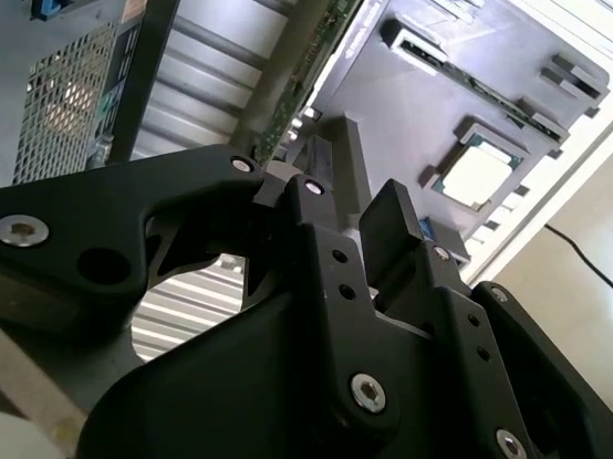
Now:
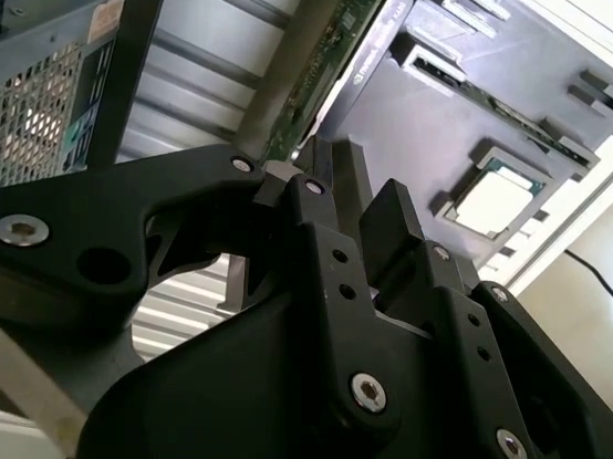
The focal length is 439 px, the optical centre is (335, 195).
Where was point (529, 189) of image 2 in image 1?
[508, 163]
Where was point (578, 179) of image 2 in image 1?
[554, 156]
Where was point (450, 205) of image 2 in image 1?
[437, 177]
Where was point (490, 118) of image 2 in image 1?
[472, 97]
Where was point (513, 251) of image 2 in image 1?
[498, 225]
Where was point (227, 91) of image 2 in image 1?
[237, 72]
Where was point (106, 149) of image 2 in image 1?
[129, 125]
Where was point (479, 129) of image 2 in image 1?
[462, 108]
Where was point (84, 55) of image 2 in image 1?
[118, 34]
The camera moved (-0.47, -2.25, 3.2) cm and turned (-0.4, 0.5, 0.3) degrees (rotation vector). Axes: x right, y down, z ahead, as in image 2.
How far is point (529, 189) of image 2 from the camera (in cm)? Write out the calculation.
In image 1: (508, 163)
Lens distortion: small
With the camera's turn undone = (508, 163) rotated by (0.4, -0.5, -0.3) degrees = (504, 159)
Shift in y = 159 − 189 = -30 px
Pixels from centre = 159 − 195 = -36 px
Depth = (focal length × move down − pixels from centre × move ahead) / shift = (439 × (-2.25) − (-36) × 3.2) / (-30) = (-987.75 − (-115.2)) / (-30) = -872.55 / (-30) = 29.1 cm
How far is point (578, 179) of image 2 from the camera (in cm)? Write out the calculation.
In image 1: (554, 156)
Lens distortion: small
With the camera's turn undone = (554, 156) rotated by (0.4, -0.5, -0.3) degrees = (549, 152)
Shift in x = 549 − 578 = -29 px
Pixels from centre = 549 − 335 = 214 px
Depth = (focal length × move right − pixels from centre × move ahead) / shift = (439 × (-0.47) − 214 × 3.2) / (-29) = (-206.33 − 684.8) / (-29) = -891.13 / (-29) = 30.7 cm
